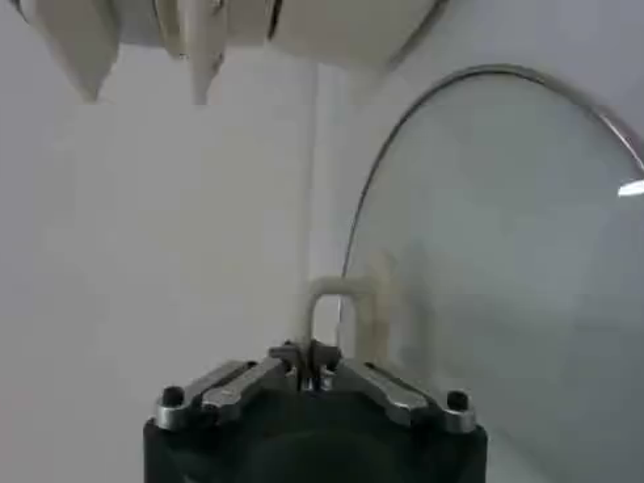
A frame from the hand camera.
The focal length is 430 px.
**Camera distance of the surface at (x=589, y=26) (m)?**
about 0.149 m

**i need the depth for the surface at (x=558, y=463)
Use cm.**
about 15.2 cm

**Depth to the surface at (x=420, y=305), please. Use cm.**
about 25.2 cm

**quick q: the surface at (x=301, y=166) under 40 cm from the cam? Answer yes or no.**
no

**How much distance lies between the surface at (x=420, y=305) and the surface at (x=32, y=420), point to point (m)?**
about 0.491 m

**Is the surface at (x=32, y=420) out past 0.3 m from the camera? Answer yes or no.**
yes

